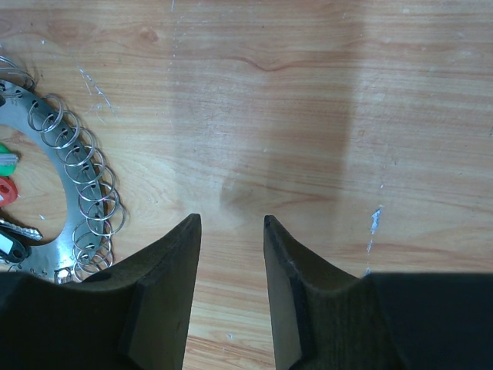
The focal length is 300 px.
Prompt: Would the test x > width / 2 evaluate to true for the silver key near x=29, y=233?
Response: no

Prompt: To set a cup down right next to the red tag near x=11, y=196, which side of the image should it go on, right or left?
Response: left

